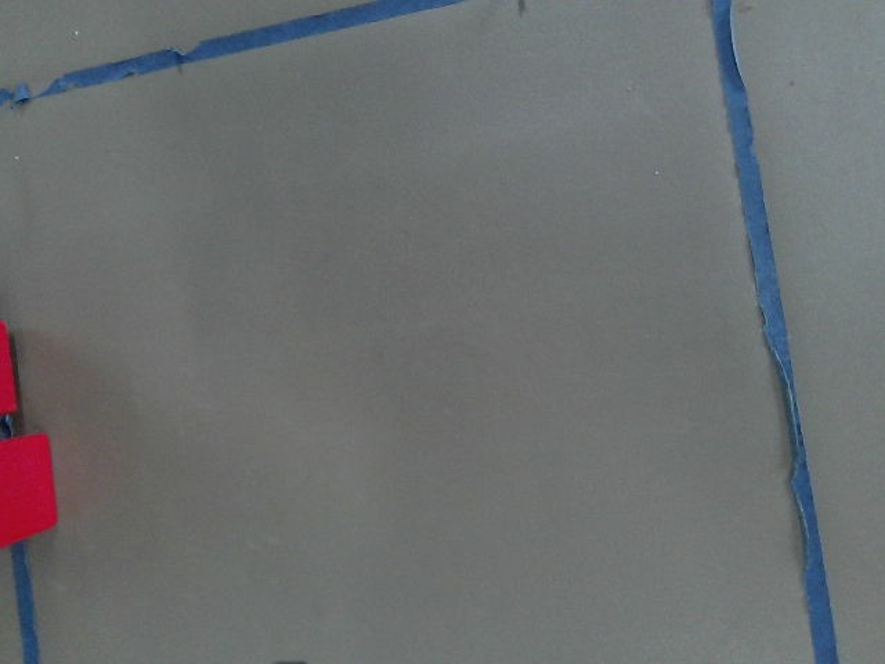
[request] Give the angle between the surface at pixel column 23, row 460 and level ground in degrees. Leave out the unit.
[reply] 89
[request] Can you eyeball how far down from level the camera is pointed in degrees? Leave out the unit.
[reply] 82
